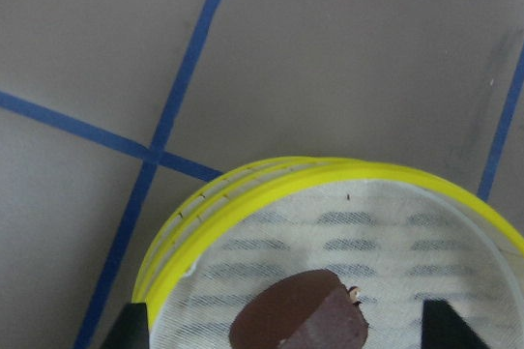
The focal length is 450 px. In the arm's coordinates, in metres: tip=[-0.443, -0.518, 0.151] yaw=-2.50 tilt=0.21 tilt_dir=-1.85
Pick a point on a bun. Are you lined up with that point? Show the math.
Bun: pixel (302, 329)
Spot straight below the gripper: (248, 267)
Gap right in the image ≈ 0.018 m
Gap up in the image ≈ -0.020 m
Image right, in the arm's axes = (cos(yaw), sin(yaw)) = (cos(-2.50), sin(-2.50)) = (-0.801, -0.598)
Image up, in the arm's axes = (-sin(yaw), cos(yaw)) = (0.598, -0.801)
Move = gap right × image right + gap up × image up = 0.018 × (-0.801, -0.598) + (-0.020) × (0.598, -0.801) = (-0.026, 0.005) m
Target = tip + move = (-0.443, -0.518) + (-0.026, 0.005) = (-0.469, -0.513) m
Distance to move = √((-0.026)² + 0.005²) = 0.026 m
Lined up (within 0.02 m)? 0.026 ≥ 0.02, so no
